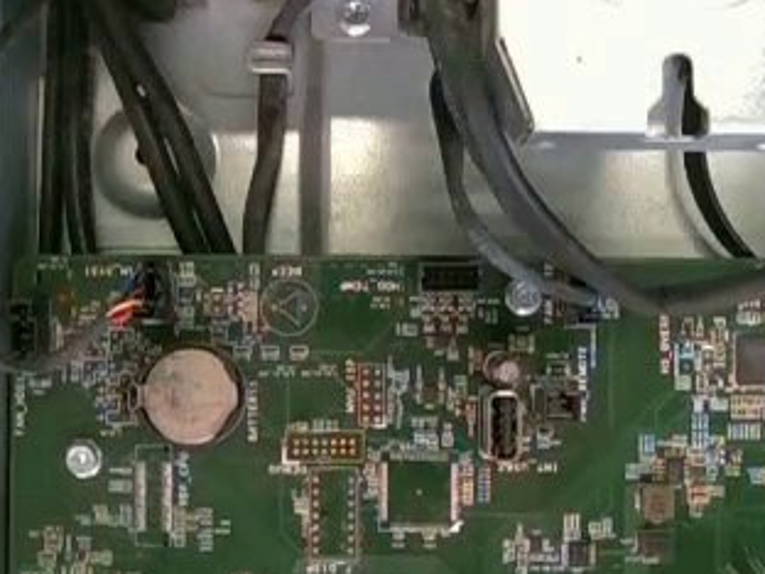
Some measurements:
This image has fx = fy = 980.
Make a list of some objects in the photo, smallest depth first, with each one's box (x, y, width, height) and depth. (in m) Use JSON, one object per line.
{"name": "black cable", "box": [429, 76, 172, 231], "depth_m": 0.155}
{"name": "silver screw", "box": [64, 439, 39, 42], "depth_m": 0.208}
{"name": "silver screw", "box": [505, 280, 39, 36], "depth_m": 0.209}
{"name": "black cable", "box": [682, 152, 76, 108], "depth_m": 0.214}

